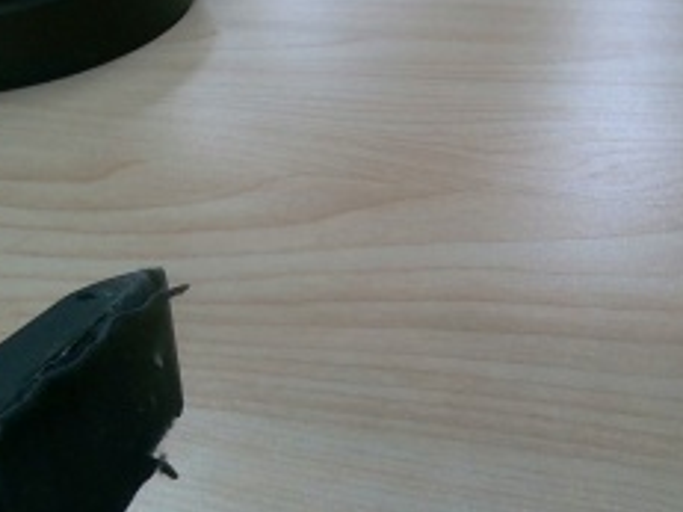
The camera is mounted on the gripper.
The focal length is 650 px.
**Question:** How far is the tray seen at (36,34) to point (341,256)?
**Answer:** ~16.6 cm.

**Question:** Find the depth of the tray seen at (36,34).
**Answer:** ~26.3 cm.

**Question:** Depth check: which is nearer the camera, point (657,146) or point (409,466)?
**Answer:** Point (409,466).

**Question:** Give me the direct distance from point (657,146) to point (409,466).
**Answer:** ~13.3 cm.

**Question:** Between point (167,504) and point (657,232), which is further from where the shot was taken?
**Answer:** Point (657,232).

